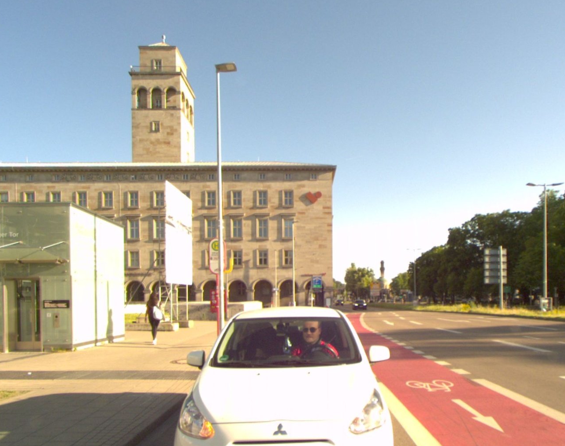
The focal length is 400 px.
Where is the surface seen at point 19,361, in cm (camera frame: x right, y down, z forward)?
(-679, 363, 1049)

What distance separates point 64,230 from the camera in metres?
12.0

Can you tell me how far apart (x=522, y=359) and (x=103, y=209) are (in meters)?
58.7

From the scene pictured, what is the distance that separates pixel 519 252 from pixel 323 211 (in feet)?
127

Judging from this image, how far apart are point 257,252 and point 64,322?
4527 cm

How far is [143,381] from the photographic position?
7.65 metres

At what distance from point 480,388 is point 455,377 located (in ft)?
3.44

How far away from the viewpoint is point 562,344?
37.1ft

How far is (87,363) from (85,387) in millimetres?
3237

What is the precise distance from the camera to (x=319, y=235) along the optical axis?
56.5 m

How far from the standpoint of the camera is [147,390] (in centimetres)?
686

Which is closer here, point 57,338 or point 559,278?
point 57,338

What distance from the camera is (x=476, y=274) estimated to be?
72478 mm

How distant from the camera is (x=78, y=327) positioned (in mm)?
11880

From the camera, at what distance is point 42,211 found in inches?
478

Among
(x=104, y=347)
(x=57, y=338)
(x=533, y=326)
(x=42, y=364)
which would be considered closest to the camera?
(x=42, y=364)

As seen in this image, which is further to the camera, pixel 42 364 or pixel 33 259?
pixel 33 259

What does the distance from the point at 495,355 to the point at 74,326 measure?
1188 centimetres

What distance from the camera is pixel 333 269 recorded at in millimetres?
55539

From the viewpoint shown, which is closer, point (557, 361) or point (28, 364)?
point (557, 361)

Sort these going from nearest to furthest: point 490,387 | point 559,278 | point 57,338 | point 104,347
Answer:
point 490,387 < point 57,338 < point 104,347 < point 559,278

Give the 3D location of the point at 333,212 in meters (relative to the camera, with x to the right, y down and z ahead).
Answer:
(7.43, -1.20, 57.02)

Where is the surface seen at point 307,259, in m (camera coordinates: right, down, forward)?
(3.70, 5.27, 56.04)
